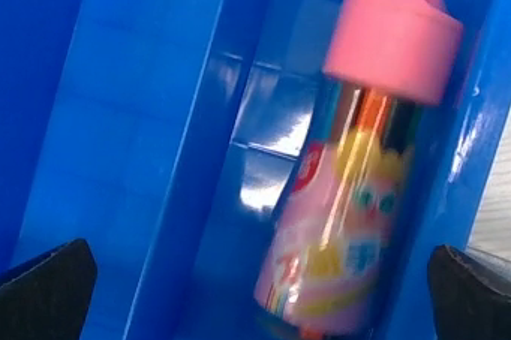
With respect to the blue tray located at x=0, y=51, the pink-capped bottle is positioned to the right in the frame.
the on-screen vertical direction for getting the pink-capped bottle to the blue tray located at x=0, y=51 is up
